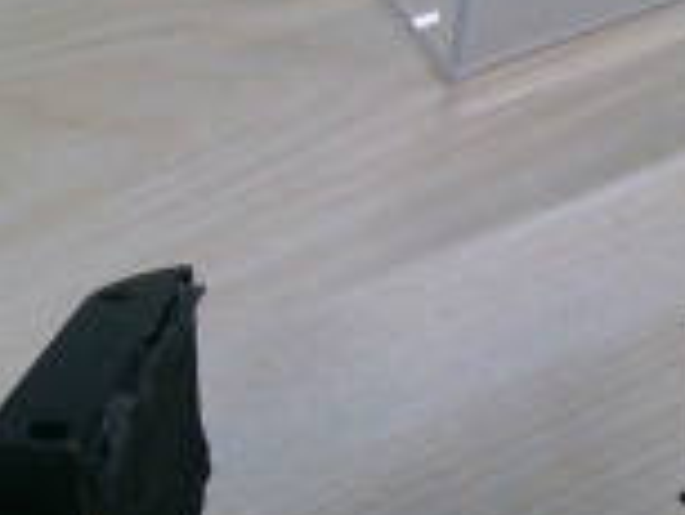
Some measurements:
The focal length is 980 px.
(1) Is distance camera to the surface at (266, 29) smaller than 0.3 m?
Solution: Yes
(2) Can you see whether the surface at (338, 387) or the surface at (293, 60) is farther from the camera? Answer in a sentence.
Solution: The surface at (293, 60) lies farther out.
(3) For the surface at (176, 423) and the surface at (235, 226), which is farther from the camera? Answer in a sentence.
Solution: The surface at (235, 226) sits farther back.
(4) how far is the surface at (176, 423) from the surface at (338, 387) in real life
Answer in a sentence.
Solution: It's about 0.068 m.
